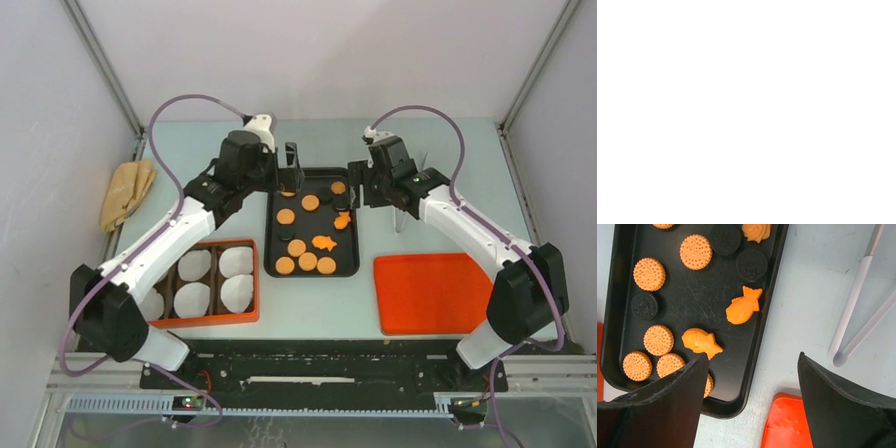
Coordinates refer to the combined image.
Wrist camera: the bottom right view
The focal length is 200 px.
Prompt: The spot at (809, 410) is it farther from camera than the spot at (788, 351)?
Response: No

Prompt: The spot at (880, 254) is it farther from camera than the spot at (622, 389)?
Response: No

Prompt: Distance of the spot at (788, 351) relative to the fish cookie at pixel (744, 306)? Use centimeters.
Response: 9.2 centimetres

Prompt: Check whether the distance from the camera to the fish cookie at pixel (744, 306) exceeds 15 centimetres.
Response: Yes

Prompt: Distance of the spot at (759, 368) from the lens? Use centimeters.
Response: 30.6 centimetres

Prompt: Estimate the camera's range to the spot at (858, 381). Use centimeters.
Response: 28.2 centimetres

